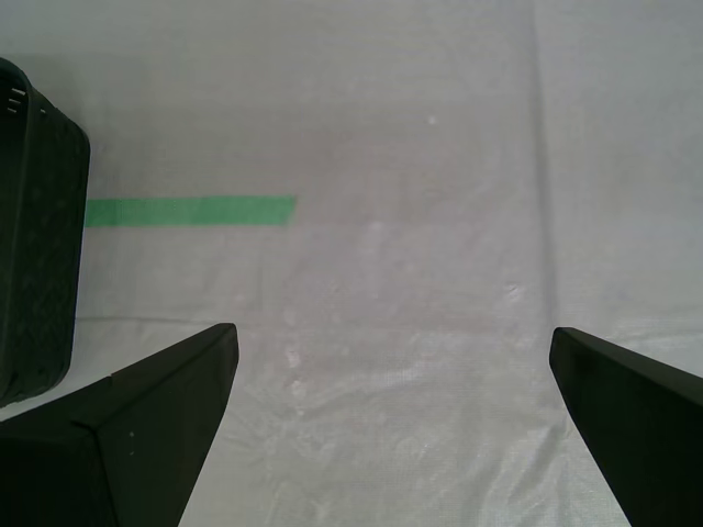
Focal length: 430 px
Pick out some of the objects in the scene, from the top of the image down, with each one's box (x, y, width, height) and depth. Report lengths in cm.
dark green plastic basket: [0, 58, 90, 348], 23.3 cm
green tape strip: [85, 195, 210, 32], 27.4 cm

